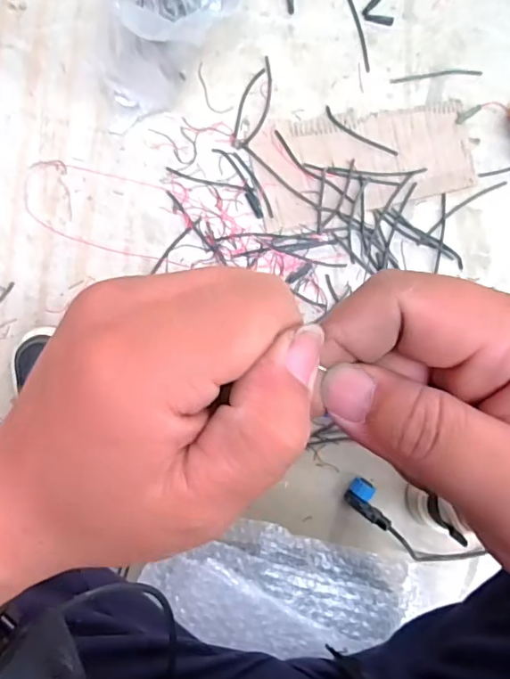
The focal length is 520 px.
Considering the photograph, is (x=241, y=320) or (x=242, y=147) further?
(x=242, y=147)

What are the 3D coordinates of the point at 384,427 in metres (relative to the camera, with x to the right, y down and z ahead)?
(0.034, 0.023, 0.139)

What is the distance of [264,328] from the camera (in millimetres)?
127

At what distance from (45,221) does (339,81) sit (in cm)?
44.3

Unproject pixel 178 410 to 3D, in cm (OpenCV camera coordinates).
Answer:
(-1.8, 1.7, 12.2)

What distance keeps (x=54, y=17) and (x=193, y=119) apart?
230 mm

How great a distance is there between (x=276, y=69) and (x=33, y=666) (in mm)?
724

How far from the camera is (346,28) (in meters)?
0.714

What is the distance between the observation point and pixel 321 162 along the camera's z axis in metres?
0.713

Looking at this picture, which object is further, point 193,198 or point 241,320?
point 193,198

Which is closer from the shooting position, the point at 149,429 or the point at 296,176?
the point at 149,429

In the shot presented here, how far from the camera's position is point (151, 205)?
70.4 centimetres

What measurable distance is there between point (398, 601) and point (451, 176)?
0.537m

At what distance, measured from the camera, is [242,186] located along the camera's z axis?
708 millimetres

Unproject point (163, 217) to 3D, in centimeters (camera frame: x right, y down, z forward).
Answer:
(-12.3, -16.4, 70.3)

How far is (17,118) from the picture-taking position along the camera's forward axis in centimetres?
69.9

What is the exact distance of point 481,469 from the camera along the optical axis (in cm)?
12.6

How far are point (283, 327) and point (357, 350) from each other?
0.027 meters

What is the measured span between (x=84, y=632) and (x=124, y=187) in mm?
546

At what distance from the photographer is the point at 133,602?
0.379 metres

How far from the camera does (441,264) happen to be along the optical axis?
71.4cm
